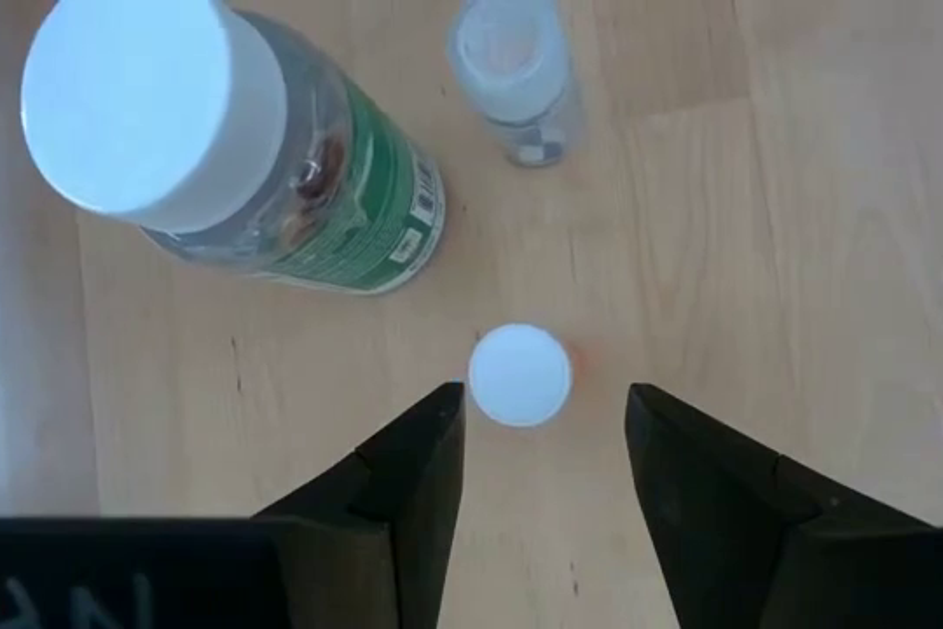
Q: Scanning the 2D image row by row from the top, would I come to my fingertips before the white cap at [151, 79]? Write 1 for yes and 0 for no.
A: 0.
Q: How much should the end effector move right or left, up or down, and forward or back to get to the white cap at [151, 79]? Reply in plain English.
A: To get to the white cap at [151, 79]: 7.5 cm left, 6.2 cm up and 1.9 cm forward.
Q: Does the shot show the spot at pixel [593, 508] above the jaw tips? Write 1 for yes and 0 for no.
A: 0.
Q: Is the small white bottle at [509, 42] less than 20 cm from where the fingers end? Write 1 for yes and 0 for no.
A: 1
